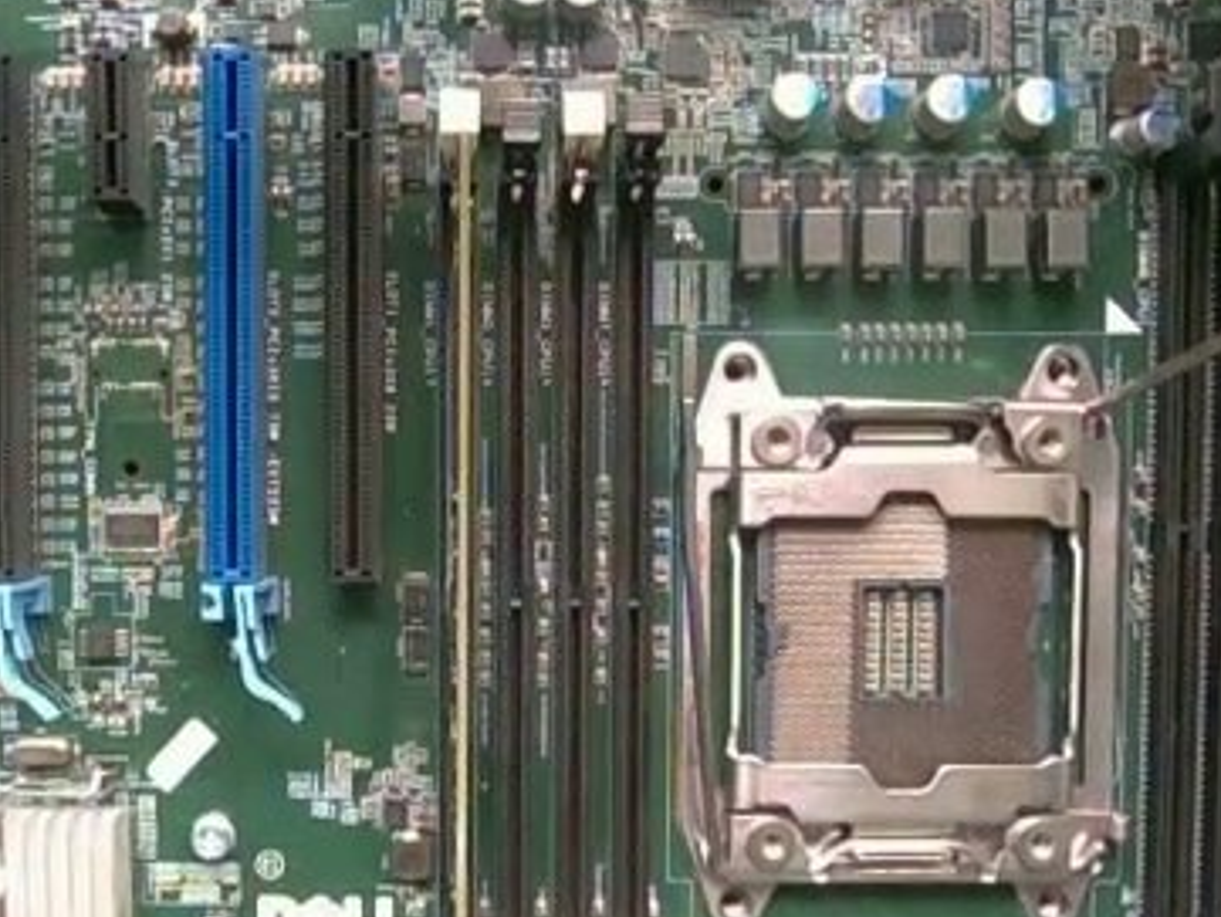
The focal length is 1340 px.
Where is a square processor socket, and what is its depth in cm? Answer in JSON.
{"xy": [904, 563], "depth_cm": 23.1}
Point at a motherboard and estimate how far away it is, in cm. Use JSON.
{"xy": [488, 319], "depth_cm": 23.2}
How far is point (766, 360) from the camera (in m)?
0.23
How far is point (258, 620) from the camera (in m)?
0.23
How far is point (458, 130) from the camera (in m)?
0.21
